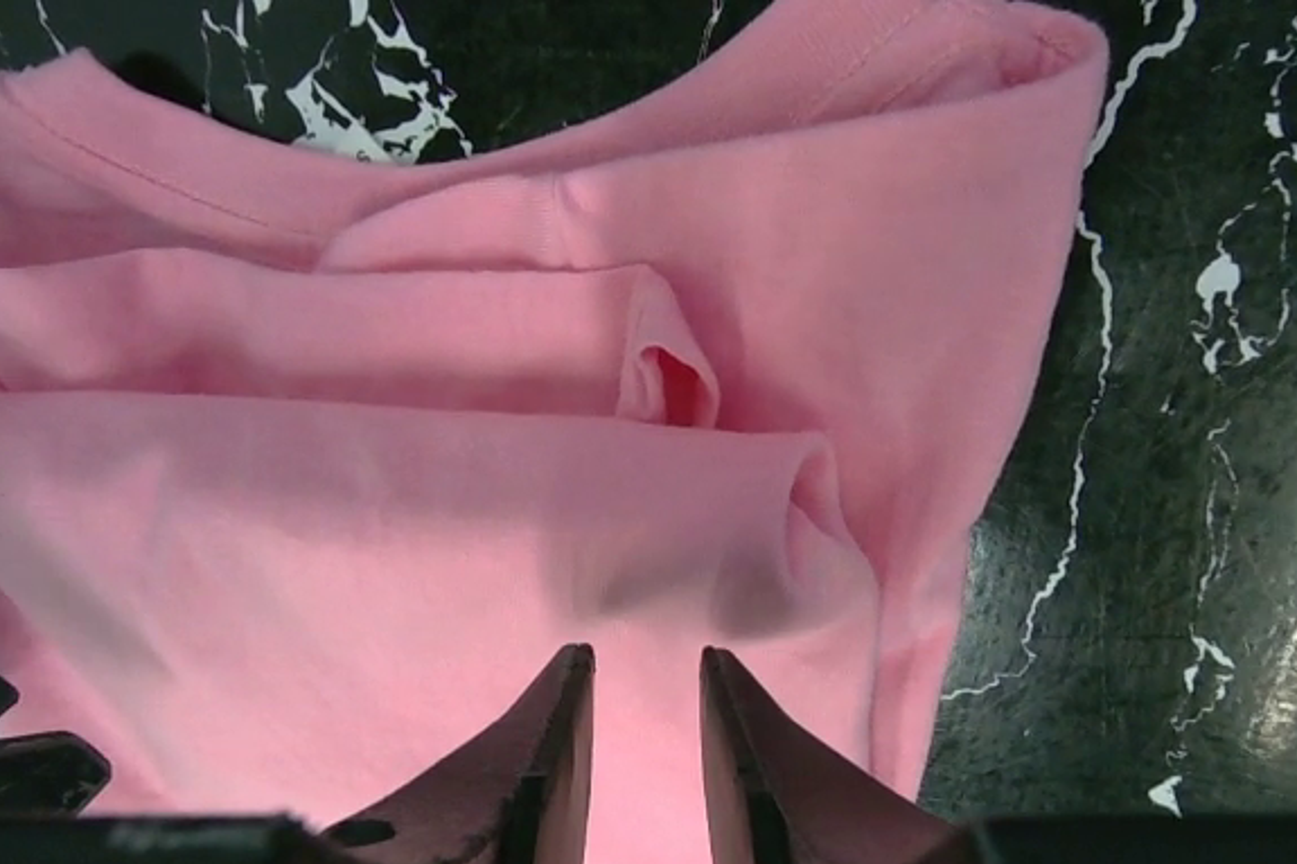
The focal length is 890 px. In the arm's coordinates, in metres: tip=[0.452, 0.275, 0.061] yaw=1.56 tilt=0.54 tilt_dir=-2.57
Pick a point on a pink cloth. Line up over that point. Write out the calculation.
Pink cloth: at (307, 438)
Spot straight below the gripper: (655, 647)
Error right in the picture ≈ -0.067 m
Error up in the picture ≈ 0.031 m
Picture right, in the arm's axes = (cos(yaw), sin(yaw)) = (cos(1.56), sin(1.56)) = (0.011, 1.000)
Picture up, in the arm's axes = (-sin(yaw), cos(yaw)) = (-1.000, 0.011)
Move = error right × picture right + error up × picture up = -0.067 × (0.011, 1.000) + 0.031 × (-1.000, 0.011) = (-0.032, -0.067) m
Goal = tip + move = (0.452, 0.275) + (-0.032, -0.067) = (0.420, 0.208) m
Distance to move = √((-0.032)² + (-0.067)²) = 0.074 m
Lined up before the move (within 0.02 m)? 0.074 ≥ 0.02, so no
